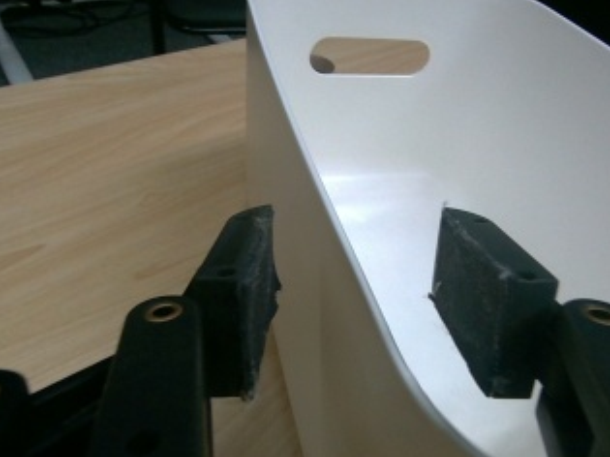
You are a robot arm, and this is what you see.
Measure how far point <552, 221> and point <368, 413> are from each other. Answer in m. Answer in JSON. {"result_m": 0.232}
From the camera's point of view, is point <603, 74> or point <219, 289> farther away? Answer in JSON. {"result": "point <603, 74>"}
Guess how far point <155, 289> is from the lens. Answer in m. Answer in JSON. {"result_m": 0.254}
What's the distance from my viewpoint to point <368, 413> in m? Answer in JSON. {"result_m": 0.092}
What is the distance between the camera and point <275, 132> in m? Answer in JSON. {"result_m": 0.167}
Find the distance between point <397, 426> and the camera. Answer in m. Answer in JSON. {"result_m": 0.079}
